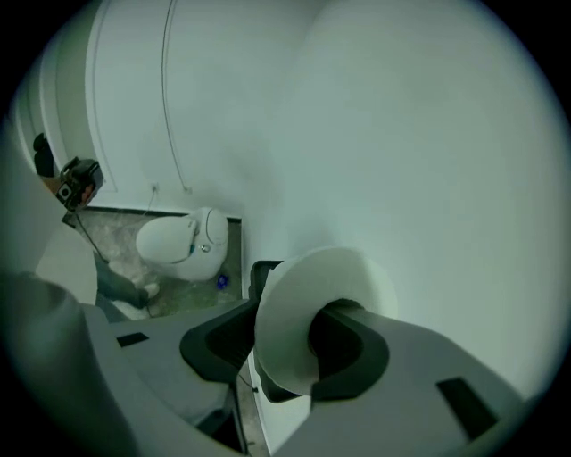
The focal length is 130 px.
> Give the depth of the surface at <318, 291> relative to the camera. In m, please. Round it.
0.07
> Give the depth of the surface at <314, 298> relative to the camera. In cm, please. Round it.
7
